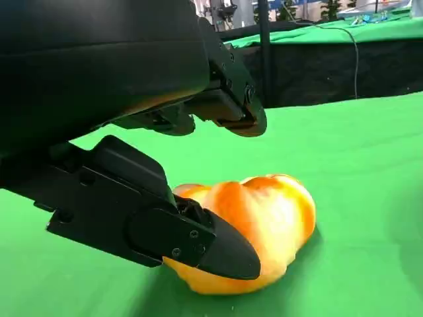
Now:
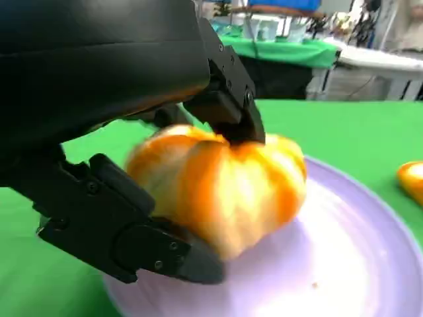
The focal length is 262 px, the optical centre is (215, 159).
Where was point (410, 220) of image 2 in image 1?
out of view
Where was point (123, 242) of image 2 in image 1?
on the gripper
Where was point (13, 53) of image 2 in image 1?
on the gripper
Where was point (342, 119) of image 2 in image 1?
out of view
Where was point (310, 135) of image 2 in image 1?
out of view
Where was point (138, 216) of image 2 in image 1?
on the gripper
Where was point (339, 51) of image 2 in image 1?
out of view
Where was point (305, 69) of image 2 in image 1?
out of view
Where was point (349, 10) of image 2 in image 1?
out of view
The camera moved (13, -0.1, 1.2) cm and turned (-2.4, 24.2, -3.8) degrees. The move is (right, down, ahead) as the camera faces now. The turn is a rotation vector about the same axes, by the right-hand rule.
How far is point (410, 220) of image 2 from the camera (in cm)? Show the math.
Same point in image 1: out of view, so can't triangulate
Estimated depth ≈ 21.5 cm
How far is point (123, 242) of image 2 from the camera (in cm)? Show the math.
Same point in image 1: it moves with the camera, so can't triangulate
Estimated depth ≈ 8.3 cm
